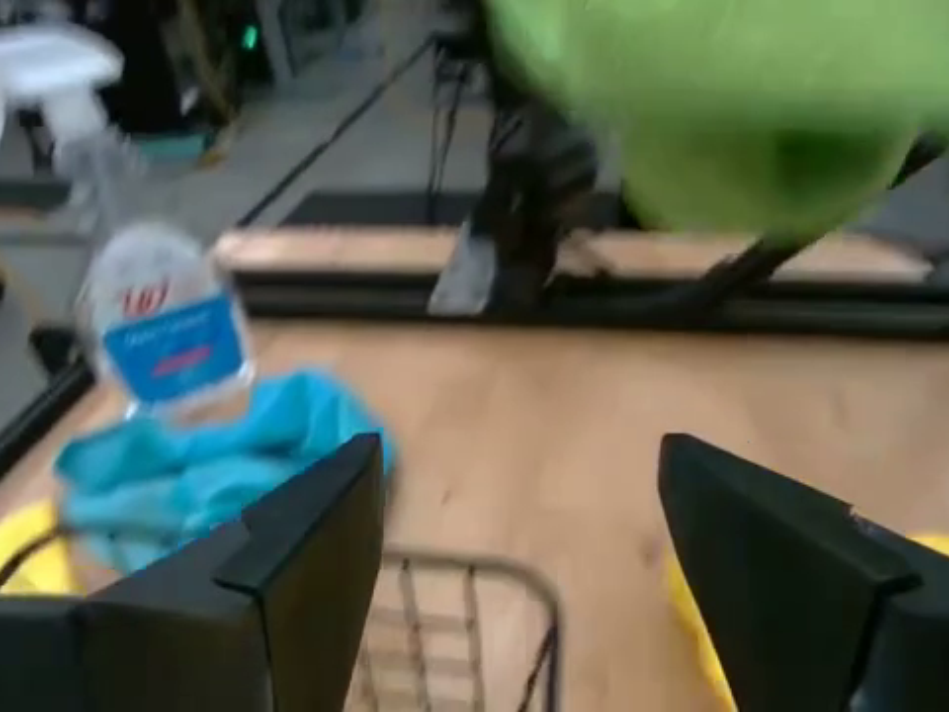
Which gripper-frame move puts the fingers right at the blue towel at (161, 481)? Getting the fingertips onto the blue towel requires moving 21.3 cm left, 16.2 cm down and 27.0 cm forward.
